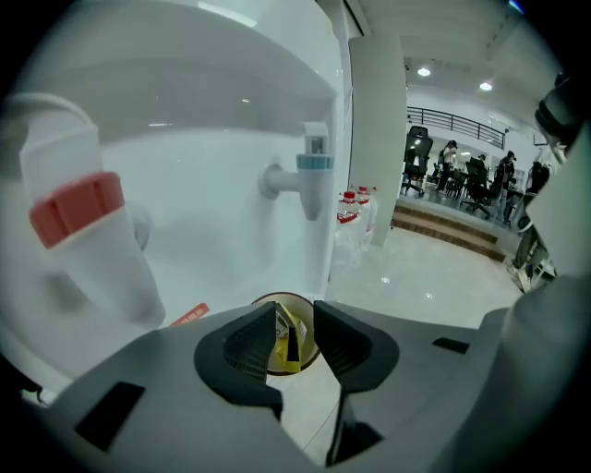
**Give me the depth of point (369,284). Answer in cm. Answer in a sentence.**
From the lens, point (369,284) is about 84.0cm away.

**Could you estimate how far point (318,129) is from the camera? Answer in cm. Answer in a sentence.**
The depth of point (318,129) is 7.3cm.

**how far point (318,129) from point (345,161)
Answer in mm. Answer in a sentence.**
Measured point to point, point (318,129) and point (345,161) are 1233mm apart.

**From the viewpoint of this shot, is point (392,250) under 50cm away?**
No

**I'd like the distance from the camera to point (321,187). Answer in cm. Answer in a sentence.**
From where the picture was taken, point (321,187) is about 8.9cm away.

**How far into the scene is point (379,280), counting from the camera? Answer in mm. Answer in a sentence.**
The z-distance from the camera to point (379,280) is 859mm.

